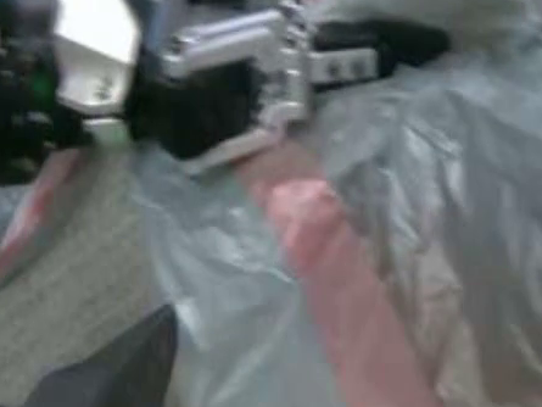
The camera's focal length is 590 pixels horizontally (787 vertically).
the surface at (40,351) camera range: 87 cm
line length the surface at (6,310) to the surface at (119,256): 19 cm
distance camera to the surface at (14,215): 99 cm
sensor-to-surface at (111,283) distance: 88 cm
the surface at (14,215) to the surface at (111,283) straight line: 22 cm
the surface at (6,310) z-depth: 93 cm
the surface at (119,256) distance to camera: 90 cm
